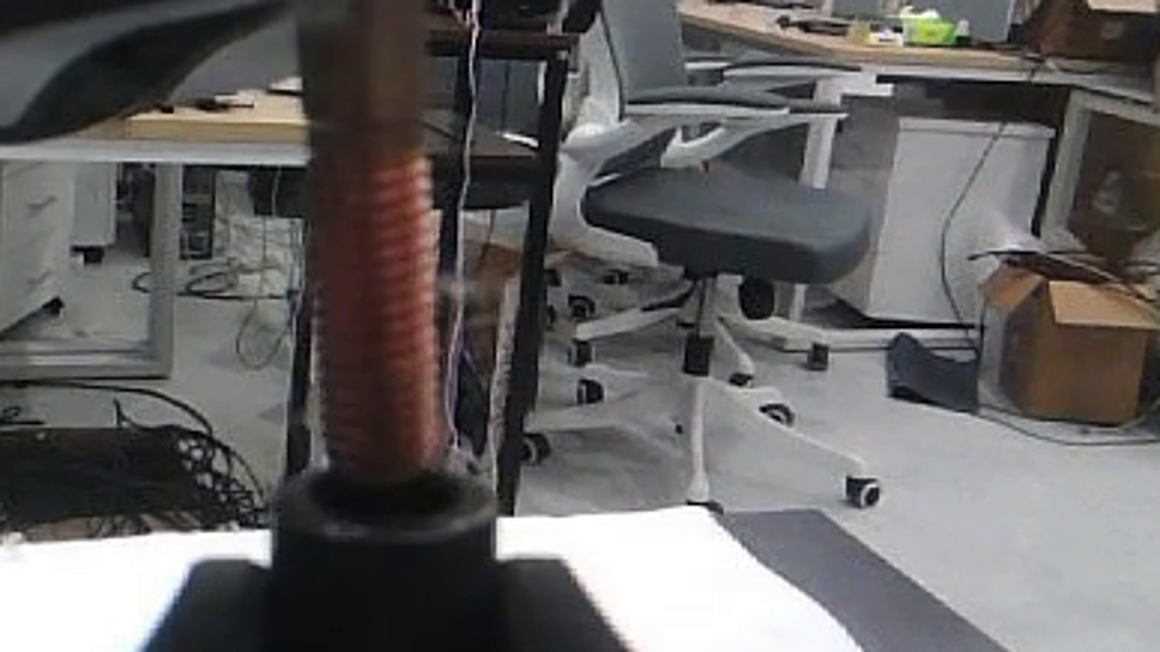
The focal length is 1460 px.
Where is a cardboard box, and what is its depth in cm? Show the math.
Location: (1083, 330)
Edge pixels: (1061, 421), (1080, 267)
Span in the image = √((1080 - 1061)² + (421 - 267)²) = 155 px
Actual span ≈ 34.2 cm
Distance = focal length · actual span / span in the image = 1460 · 34.2 / 155 = 322.1 cm
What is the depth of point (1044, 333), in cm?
312.9
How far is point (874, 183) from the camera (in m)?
3.578
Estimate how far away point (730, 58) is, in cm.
343.8
